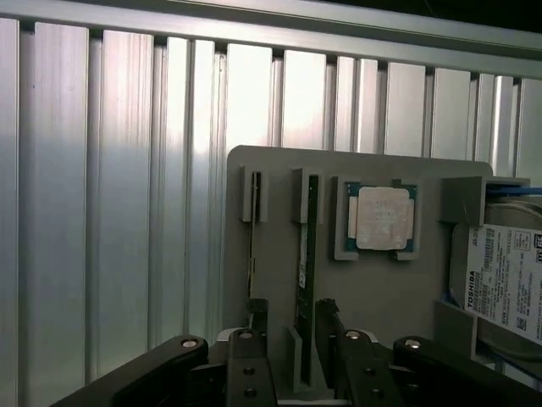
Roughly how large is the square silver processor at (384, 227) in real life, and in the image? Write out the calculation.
Real size ≈ 4.3 cm
Endpoints: (383, 249), (386, 187)
Size in pixels = sqrt((386 - 383)^2 + (249 - 187)^2) = 62 px
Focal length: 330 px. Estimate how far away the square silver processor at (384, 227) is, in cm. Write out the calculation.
Depth = focal length * real size / size in pixels = 330 * 4.3 / 62 = 22.9 cm
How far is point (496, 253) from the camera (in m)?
0.21
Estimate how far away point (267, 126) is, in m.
0.23
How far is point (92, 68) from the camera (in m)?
0.22
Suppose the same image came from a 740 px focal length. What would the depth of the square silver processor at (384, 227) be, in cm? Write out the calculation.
Depth = focal length * real size / size in pixels = 740 * 4.3 / 62 = 51.3 cm
